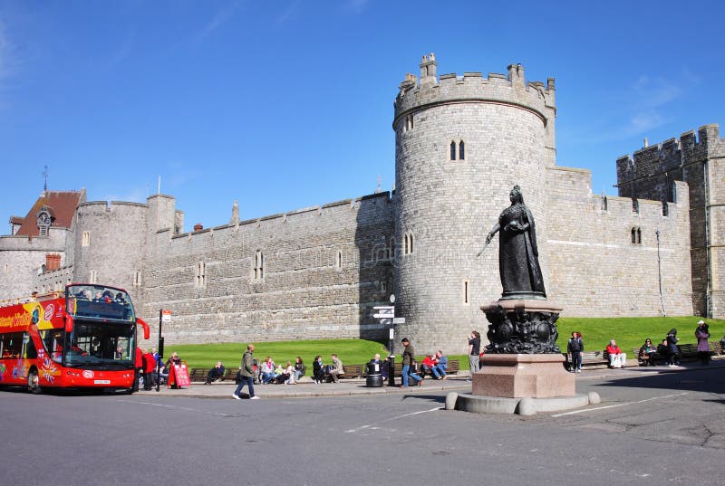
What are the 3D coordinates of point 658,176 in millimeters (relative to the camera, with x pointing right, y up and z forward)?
(16065, 3641, 41812)

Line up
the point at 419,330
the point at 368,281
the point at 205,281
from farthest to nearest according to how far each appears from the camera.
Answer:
the point at 205,281 > the point at 368,281 > the point at 419,330

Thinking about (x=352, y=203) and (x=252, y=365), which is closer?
(x=252, y=365)

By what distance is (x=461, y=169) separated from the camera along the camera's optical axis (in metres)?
29.5

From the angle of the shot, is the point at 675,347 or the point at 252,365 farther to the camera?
the point at 675,347

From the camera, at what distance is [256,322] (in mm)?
42375

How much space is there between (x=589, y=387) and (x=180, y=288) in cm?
3631

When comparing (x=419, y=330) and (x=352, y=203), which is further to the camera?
(x=352, y=203)

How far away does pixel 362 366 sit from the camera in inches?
981

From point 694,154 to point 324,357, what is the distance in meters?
22.2

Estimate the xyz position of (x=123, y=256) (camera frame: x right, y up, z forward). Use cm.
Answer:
(-1577, -90, 5084)

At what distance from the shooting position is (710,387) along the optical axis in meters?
14.4

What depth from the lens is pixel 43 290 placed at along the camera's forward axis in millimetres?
66375

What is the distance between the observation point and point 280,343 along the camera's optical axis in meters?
38.3

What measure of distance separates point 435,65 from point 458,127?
2898mm

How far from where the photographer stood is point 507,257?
42.8 ft

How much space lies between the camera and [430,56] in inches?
1230

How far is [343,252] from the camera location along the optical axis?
37656 mm

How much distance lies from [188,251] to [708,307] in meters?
29.9

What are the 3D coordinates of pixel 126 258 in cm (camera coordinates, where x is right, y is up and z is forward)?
(-1559, -102, 5084)

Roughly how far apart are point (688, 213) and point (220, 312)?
85.7 ft

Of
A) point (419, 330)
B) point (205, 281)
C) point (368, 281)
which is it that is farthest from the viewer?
point (205, 281)

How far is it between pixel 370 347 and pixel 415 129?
939cm
